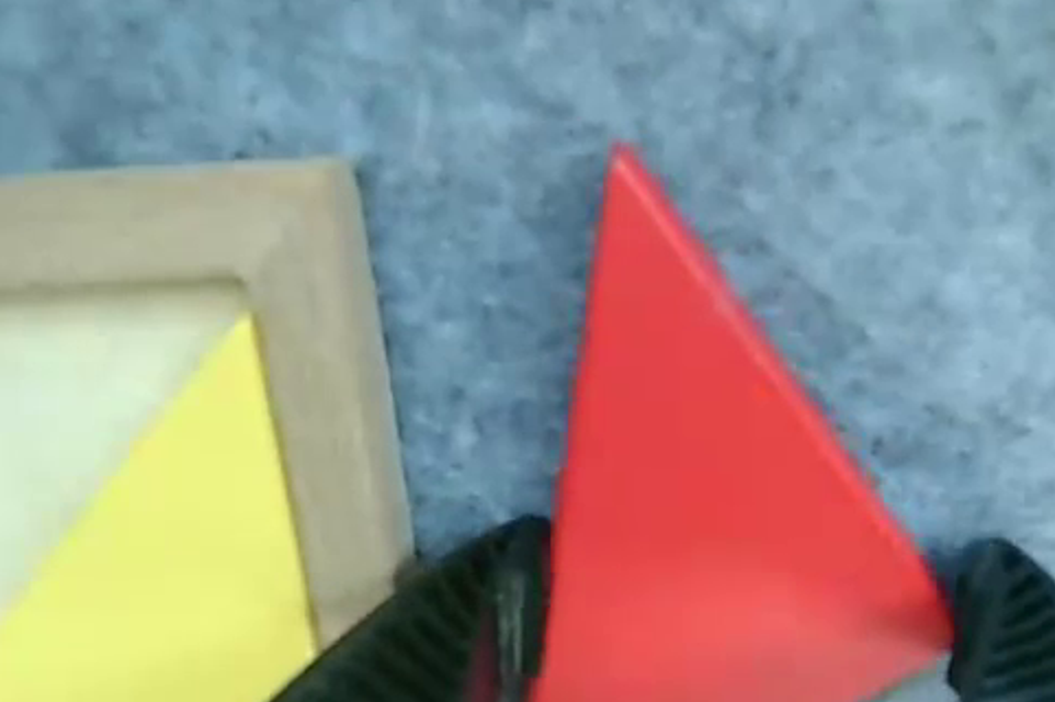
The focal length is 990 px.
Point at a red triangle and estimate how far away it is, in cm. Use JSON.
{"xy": [740, 591], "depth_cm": 10.6}
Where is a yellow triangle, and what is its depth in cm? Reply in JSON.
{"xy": [154, 630], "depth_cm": 11.2}
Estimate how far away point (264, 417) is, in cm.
10.2
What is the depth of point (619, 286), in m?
0.096
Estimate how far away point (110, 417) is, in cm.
11.0
